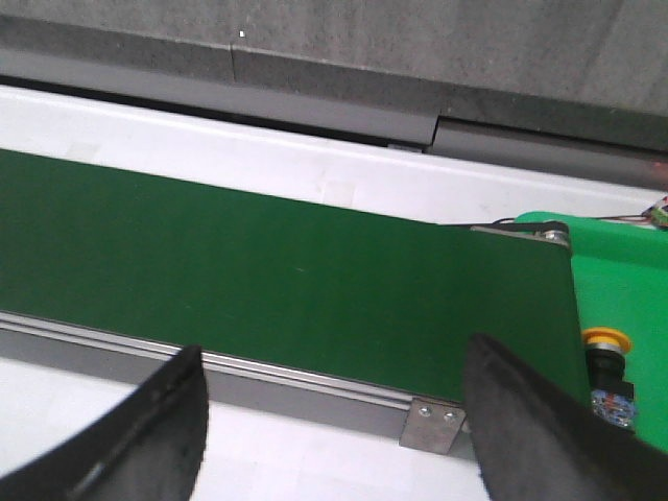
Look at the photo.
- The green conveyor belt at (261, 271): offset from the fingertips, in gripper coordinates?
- 2.2 in left, 3.3 in down, 9.6 in forward
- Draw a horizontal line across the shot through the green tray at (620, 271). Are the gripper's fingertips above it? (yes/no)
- no
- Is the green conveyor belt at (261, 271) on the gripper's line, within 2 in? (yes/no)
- no
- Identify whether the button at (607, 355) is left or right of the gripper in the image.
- right
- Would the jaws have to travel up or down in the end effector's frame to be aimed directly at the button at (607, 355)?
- down
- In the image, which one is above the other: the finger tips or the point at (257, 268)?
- the point at (257, 268)
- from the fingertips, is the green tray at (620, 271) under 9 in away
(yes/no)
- no
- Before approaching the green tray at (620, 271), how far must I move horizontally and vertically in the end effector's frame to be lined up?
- 10.3 in right, 5.0 in down
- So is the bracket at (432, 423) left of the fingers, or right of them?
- right
